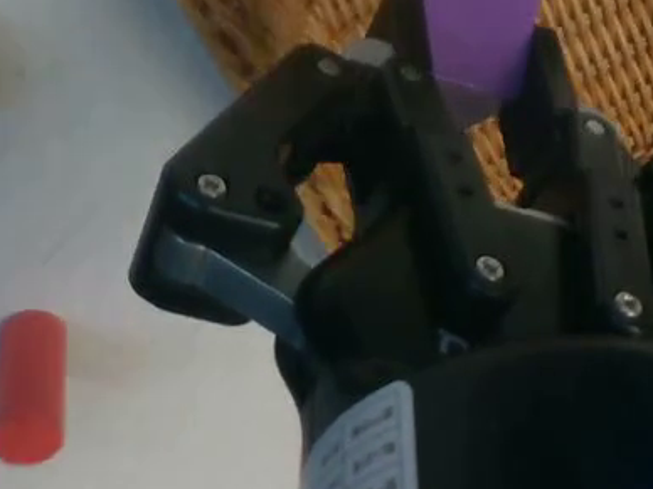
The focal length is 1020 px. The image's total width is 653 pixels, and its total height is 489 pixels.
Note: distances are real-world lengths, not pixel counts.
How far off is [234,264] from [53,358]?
0.31 metres

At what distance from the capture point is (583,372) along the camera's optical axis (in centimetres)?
11.8

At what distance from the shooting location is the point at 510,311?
141mm

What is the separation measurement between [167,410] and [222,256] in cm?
36.8

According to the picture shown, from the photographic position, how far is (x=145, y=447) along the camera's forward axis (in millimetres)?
516

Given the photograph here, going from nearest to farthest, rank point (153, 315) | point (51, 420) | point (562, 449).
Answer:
point (562, 449) < point (51, 420) < point (153, 315)

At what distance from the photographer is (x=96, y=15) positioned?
14.45 inches

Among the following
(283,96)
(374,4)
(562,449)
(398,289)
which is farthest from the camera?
(374,4)

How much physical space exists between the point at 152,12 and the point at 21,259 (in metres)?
0.12

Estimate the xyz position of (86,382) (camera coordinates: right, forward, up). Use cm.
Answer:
(-11.2, 47.9, -6.4)

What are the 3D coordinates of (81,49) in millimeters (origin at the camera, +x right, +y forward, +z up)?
(-90, 374, 72)

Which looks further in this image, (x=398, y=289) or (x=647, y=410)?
(x=398, y=289)

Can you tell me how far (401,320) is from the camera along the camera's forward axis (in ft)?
0.46

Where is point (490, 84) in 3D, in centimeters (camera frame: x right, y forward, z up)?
(3.5, 22.0, 3.4)

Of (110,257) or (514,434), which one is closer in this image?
(514,434)

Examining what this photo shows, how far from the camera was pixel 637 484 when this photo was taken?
10.8 cm

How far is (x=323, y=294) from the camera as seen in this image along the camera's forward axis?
141mm

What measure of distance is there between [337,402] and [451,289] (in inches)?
0.95

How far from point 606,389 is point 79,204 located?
12.95 inches

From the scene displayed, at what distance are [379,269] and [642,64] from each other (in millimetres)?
313

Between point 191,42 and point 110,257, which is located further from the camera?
point 110,257

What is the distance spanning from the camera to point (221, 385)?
501mm

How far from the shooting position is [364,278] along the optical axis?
14.5 centimetres
